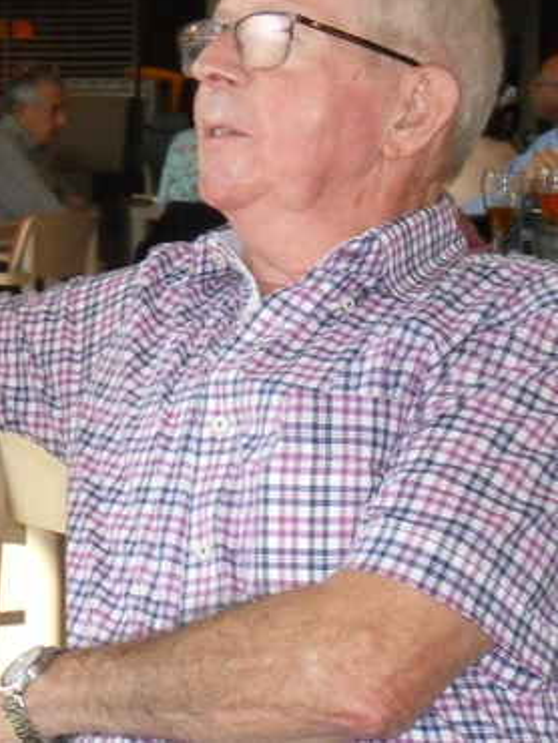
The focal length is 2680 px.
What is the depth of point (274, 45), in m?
1.857
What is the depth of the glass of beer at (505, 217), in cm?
560.7
